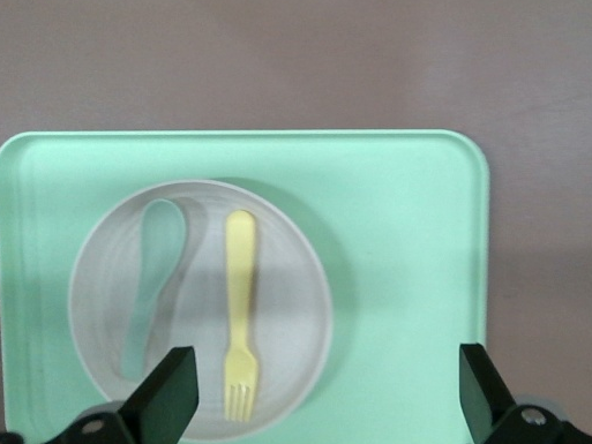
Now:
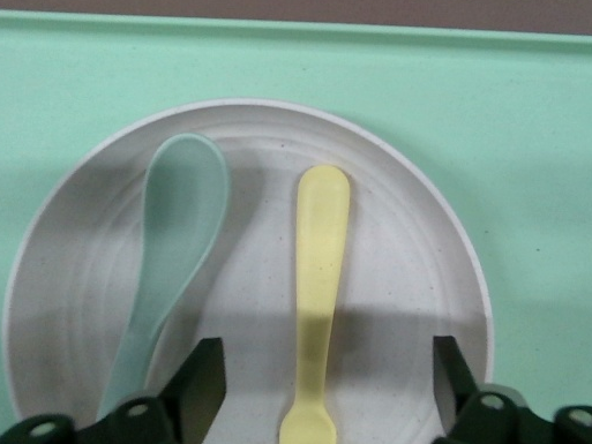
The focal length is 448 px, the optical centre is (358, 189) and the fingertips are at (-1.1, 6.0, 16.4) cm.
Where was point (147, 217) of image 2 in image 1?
[142, 244]
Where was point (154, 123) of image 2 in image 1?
[142, 193]
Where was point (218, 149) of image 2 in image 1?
[178, 206]
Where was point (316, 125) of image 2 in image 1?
[230, 190]
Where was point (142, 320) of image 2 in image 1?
[143, 296]
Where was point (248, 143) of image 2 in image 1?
[197, 199]
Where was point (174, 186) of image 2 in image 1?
[156, 227]
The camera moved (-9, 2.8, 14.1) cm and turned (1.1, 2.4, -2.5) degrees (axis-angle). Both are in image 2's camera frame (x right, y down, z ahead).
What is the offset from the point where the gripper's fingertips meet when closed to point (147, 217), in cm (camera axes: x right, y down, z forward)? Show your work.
In image 1: (142, 244)
Lens distortion: small
Without the rotation = (142, 244) rotated by (-1.1, -2.4, 2.5) degrees = (115, 244)
Disparity in x = 115 − 147 = -32 px
Pixels from centre = 115 − 358 = -243 px
Depth = (focal length × move right − pixels from centre × move ahead) / disparity = (448 × (-9) − (-243) × 14.1) / (-32) = (-4032 − (-3426.3)) / (-32) = -605.7 / (-32) = 18.9 cm
Right of the camera = (x − centre x) × depth / focal length = (147 − 358) × 18.9 / 448 = -8.9 cm
Down from the camera = (y − centre y) × depth / focal length = (217 − 189) × 18.9 / 448 = 1.2 cm
Offset = (right, down, depth) − fingertips = (-8.9, 1.2, 18.9) − (-1.1, 6.0, 16.4) = (-7.8, -4.8, 2.5) cm
Between the fingers? no
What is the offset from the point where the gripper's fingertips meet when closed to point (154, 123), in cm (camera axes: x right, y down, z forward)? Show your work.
In image 1: (142, 193)
Lens distortion: small
Without the rotation = (142, 193) rotated by (-1.1, -2.4, 2.5) degrees = (118, 192)
Disparity in y = 192 − 123 = 69 px
Pixels from centre = 192 − 189 = 3 px
Depth = (focal length × move down − pixels from centre × move ahead) / disparity = (448 × 2.8 − 3 × 14.1) / 69 = (1254.4 − 42.3) / 69 = 1212.1 / 69 = 17.6 cm
Right of the camera = (x − centre x) × depth / focal length = (154 − 358) × 17.6 / 448 = -8.0 cm
Down from the camera = (y − centre y) × depth / focal length = (123 − 189) × 17.6 / 448 = -2.6 cm
Offset = (right, down, depth) − fingertips = (-8.0, -2.6, 17.6) − (-1.1, 6.0, 16.4) = (-6.9, -8.6, 1.2) cm
Between the fingers? no
